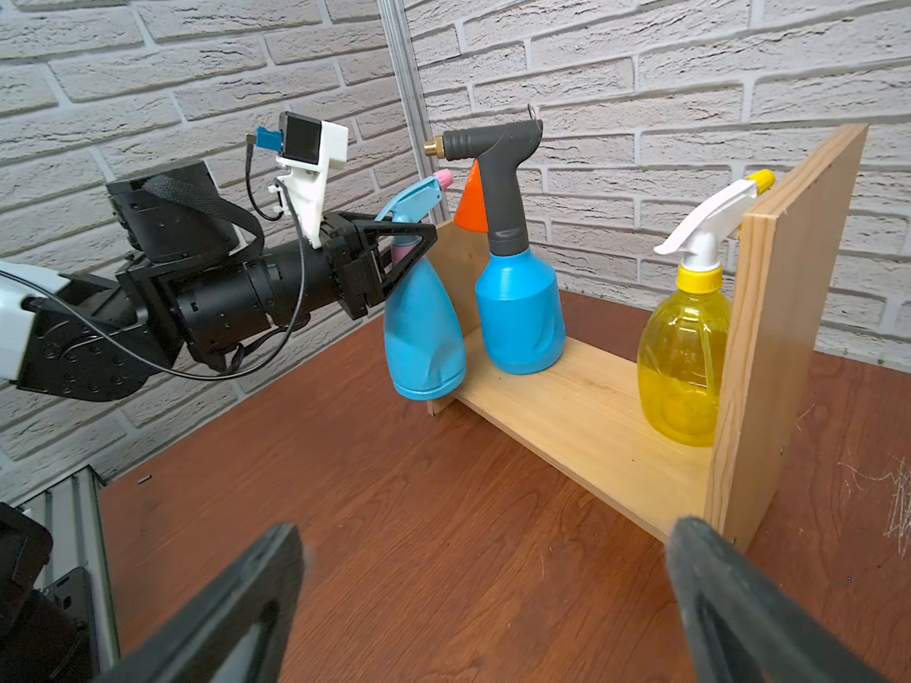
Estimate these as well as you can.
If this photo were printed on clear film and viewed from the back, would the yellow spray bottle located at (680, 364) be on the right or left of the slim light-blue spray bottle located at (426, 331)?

left

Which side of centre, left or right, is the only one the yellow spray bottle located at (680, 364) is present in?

right

